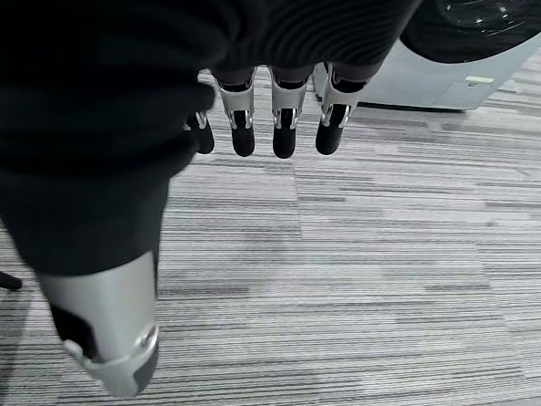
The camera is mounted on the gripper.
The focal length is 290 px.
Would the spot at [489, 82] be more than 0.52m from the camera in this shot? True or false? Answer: true
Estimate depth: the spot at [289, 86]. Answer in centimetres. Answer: 14.1cm
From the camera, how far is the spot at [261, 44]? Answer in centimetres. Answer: 7.5cm
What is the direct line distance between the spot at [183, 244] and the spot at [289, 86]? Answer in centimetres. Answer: 54.9cm
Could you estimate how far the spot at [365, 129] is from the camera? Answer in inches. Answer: 34.3in
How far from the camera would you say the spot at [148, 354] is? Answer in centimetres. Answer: 8.1cm
